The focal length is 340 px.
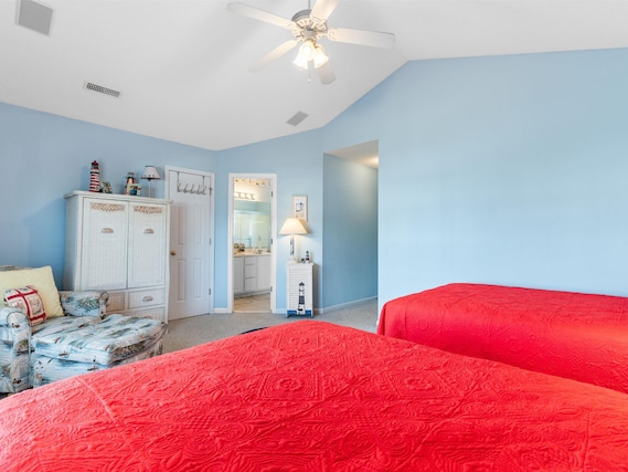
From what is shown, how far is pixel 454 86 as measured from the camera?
360 centimetres

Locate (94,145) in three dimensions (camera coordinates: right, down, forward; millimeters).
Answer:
(-2502, -1031, 3776)

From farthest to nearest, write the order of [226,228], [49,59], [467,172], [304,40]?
1. [226,228]
2. [467,172]
3. [49,59]
4. [304,40]

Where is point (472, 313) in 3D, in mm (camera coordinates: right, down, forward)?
(958, 466, 2046)

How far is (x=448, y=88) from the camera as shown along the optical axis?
363 cm

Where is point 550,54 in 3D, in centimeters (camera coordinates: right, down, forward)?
(208, -160, 300)

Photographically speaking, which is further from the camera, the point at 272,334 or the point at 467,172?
the point at 467,172

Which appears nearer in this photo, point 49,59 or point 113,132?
point 49,59

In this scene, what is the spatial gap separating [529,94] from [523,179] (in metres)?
0.78

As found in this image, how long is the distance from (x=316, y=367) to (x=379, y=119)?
3.73 meters

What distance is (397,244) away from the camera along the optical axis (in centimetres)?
403

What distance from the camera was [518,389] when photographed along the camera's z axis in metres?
1.01

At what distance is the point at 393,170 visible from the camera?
409cm

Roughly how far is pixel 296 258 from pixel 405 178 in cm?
200

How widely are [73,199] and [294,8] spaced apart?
281cm

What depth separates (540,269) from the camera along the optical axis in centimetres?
301

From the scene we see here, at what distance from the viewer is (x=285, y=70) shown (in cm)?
358

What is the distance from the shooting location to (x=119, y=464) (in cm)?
65

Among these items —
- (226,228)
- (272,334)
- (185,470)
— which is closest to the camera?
(185,470)

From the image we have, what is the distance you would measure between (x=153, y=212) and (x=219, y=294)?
5.47 ft

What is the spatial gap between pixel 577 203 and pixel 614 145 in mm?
502

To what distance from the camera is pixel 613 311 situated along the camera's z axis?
6.71ft

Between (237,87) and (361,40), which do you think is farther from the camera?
(237,87)
